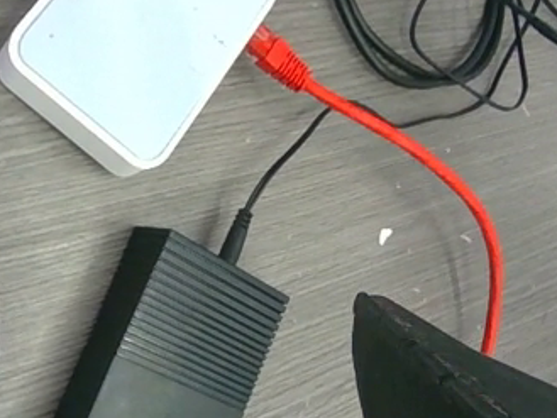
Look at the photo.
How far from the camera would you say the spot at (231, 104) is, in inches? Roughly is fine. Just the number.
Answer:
13
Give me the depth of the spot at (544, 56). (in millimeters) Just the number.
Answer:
476
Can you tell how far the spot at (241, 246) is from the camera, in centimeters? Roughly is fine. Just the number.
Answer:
31
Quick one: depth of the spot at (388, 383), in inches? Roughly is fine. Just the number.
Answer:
5
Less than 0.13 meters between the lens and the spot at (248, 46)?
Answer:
no
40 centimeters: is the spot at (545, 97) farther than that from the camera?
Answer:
yes
